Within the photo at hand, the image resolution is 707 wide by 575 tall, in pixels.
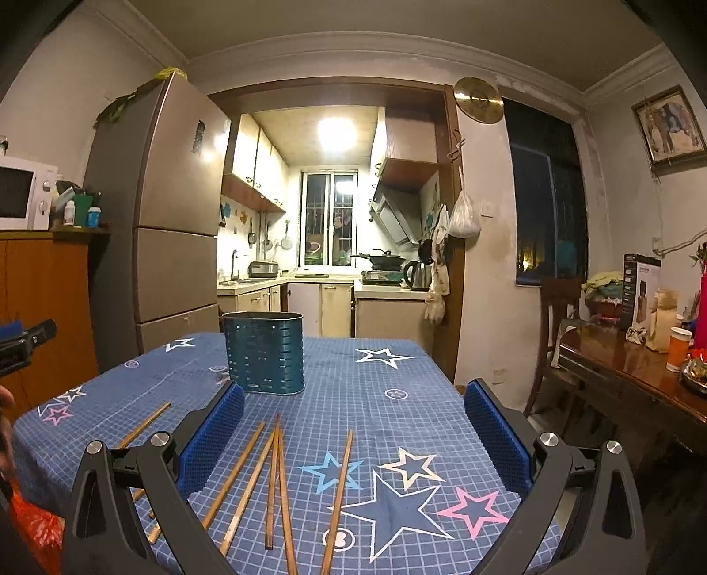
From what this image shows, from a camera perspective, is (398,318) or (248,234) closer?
(398,318)

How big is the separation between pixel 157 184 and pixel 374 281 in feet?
5.798

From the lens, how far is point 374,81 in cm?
123.7

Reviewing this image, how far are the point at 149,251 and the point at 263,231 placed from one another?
275.3 centimetres

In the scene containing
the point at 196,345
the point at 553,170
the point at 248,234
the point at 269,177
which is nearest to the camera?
the point at 196,345

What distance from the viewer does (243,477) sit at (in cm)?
24.1

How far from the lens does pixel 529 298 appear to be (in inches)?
55.32

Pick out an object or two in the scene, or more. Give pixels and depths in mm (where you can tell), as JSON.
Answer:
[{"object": "blue star-patterned tablecloth", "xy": [397, 424], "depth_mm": 368}, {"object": "teal perforated utensil holder", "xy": [264, 352], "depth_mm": 448}, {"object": "wooden side table", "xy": [636, 371]}, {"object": "fridge", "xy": [172, 220], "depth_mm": 900}]

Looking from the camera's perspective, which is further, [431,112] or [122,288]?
[431,112]

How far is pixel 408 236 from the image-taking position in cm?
222.8

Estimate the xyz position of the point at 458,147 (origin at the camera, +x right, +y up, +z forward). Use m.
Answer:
(0.607, 0.877, 1.283)

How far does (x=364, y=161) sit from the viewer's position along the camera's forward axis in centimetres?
321.2

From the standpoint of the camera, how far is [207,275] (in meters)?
1.192

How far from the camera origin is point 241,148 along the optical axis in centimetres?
183.0

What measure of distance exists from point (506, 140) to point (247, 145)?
6.568ft

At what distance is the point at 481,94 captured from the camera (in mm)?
1198

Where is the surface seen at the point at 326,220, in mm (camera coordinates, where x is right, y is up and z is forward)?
(-343, 1114, 3587)

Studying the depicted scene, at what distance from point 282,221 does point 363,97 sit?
2.289 meters
